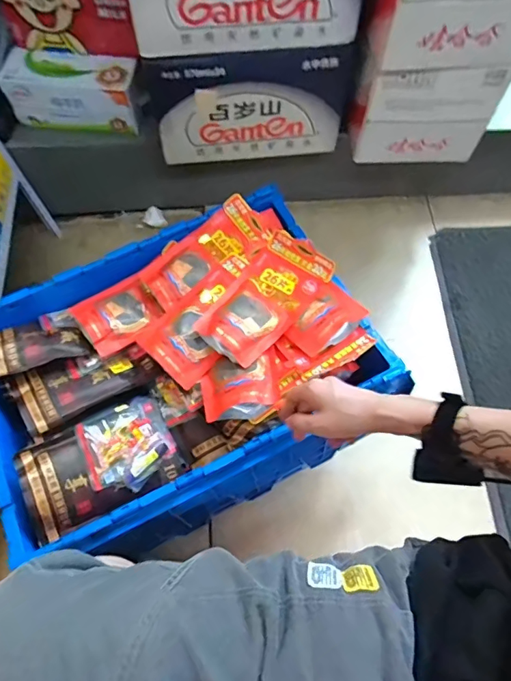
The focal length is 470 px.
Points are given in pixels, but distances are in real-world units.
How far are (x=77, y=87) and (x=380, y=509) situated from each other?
1055 mm

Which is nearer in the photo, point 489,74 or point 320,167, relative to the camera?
point 489,74

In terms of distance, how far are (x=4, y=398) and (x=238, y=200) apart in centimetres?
49.0

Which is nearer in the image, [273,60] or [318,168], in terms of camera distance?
[273,60]

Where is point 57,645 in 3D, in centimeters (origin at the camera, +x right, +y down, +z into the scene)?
(-15.7, 24.1, 37.3)

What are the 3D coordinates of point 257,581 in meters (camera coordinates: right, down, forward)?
(0.002, 0.216, 0.422)

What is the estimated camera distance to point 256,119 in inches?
36.77

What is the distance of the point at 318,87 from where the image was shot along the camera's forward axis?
2.906 ft

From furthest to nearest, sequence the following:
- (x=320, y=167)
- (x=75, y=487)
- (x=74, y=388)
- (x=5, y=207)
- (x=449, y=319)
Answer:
(x=320, y=167) > (x=449, y=319) > (x=5, y=207) > (x=74, y=388) > (x=75, y=487)

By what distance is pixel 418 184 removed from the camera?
4.091ft

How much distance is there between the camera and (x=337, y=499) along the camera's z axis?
0.959 metres

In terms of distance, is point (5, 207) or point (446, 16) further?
point (5, 207)

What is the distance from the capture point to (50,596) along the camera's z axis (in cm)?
41.9

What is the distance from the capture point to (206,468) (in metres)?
0.630

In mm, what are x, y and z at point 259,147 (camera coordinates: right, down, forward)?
(9, -414, 1008)

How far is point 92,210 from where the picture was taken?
128.1 cm

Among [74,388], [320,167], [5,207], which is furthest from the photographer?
[320,167]

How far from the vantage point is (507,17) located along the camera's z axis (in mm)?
722

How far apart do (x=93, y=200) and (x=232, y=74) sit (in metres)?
0.590

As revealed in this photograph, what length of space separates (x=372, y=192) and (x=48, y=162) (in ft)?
2.852

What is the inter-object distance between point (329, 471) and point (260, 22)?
2.695 ft

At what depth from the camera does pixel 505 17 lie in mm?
723

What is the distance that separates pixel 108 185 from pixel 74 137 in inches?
8.20
